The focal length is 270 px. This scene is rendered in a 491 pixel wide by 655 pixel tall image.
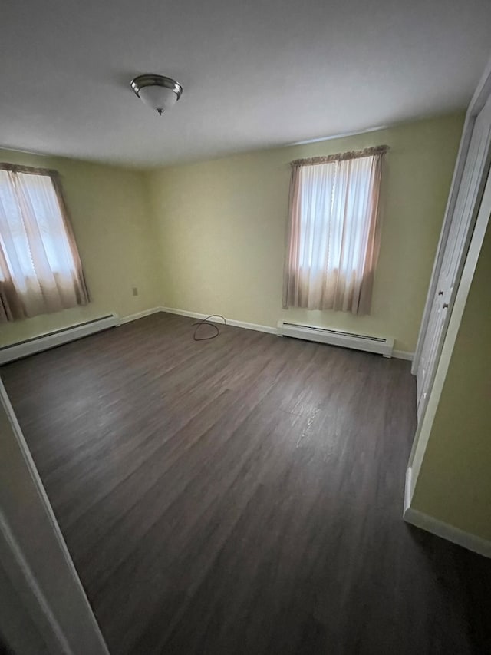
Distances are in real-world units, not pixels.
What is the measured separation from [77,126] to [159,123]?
685mm

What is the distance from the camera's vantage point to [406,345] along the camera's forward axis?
286 centimetres

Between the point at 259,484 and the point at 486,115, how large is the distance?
98.3 inches

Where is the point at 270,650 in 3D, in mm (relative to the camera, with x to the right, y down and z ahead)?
(89, 1151, 964)

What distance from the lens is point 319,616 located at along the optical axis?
3.42 feet

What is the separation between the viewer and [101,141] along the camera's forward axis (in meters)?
2.60

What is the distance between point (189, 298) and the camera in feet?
14.6

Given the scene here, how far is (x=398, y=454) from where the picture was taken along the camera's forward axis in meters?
1.75

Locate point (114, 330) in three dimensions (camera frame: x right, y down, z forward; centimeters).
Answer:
(-192, 5, 397)

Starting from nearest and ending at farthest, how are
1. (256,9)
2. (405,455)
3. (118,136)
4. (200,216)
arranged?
(256,9), (405,455), (118,136), (200,216)

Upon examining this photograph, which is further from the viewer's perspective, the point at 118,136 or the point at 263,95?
the point at 118,136

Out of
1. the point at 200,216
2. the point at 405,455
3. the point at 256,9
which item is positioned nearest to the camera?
the point at 256,9

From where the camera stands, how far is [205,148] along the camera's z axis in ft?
9.68

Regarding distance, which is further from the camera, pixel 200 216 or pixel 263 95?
pixel 200 216

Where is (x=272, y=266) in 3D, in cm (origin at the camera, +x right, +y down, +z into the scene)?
(35, -79, 346)

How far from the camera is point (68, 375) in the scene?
9.21 ft

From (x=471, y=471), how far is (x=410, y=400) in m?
1.15

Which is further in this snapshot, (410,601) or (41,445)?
(41,445)

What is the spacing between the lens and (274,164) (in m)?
3.07

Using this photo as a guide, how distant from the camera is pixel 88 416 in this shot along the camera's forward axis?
7.19 ft

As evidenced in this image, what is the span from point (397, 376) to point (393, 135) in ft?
7.21

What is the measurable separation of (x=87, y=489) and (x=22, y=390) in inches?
61.5

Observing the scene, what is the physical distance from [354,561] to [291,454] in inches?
25.1
